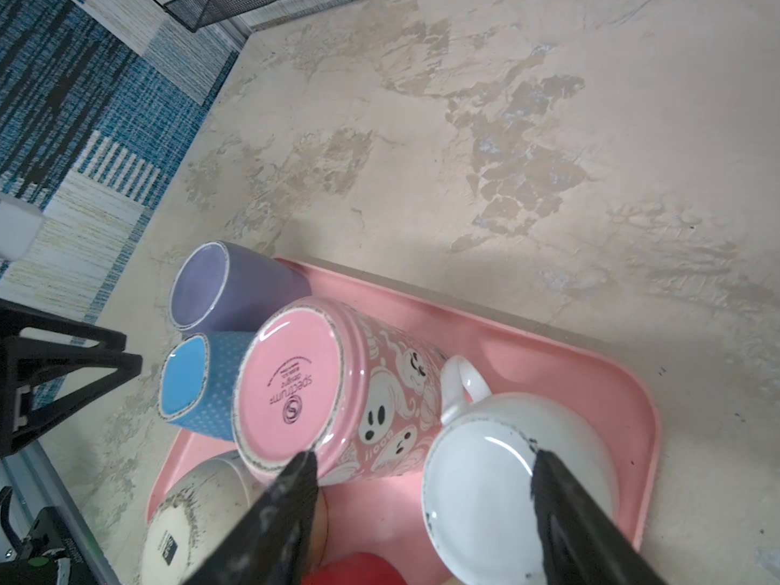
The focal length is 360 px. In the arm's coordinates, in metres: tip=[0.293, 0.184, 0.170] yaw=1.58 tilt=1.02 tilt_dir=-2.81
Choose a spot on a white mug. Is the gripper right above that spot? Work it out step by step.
White mug: at (478, 499)
Spot straight below the gripper: (483, 474)
Error right in the image: about -0.003 m
Error up in the image: about -0.007 m
Image right, in the arm's axes = (cos(yaw), sin(yaw)) = (cos(1.58), sin(1.58)) = (-0.009, 1.000)
Image up, in the arm's axes = (-sin(yaw), cos(yaw)) = (-1.000, -0.009)
Move = error right * image right + error up * image up = -0.003 * (-0.009, 1.000) + (-0.007) * (-1.000, -0.009) = (0.007, -0.003) m
Goal = tip + move = (0.293, 0.184) + (0.007, -0.003) = (0.300, 0.181) m
Length of the move = sqrt(0.007^2 + (-0.003)^2) = 0.008 m
Lined up (within 0.02 m)? 0.008 < 0.02, so yes
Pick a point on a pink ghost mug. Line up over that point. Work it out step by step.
Pink ghost mug: at (300, 383)
Spot straight below the gripper: (483, 474)
Error right in the image: about -0.087 m
Error up in the image: about 0.038 m
Image right, in the arm's axes = (cos(yaw), sin(yaw)) = (cos(1.58), sin(1.58)) = (-0.009, 1.000)
Image up, in the arm's axes = (-sin(yaw), cos(yaw)) = (-1.000, -0.009)
Move = error right * image right + error up * image up = -0.087 * (-0.009, 1.000) + 0.038 * (-1.000, -0.009) = (-0.037, -0.087) m
Goal = tip + move = (0.293, 0.184) + (-0.037, -0.087) = (0.256, 0.097) m
Length of the move = sqrt((-0.037)^2 + (-0.087)^2) = 0.095 m
Already lined up (within 0.02 m)? 0.095 >= 0.02, so no
